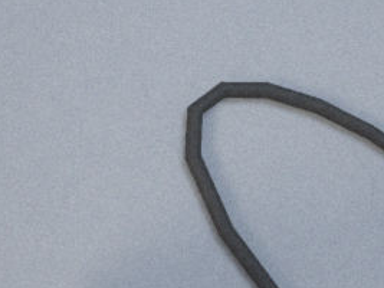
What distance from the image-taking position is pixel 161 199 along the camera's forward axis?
0.498 feet

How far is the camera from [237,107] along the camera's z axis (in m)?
0.160

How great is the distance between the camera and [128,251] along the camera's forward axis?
0.485ft

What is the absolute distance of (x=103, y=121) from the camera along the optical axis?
152 millimetres
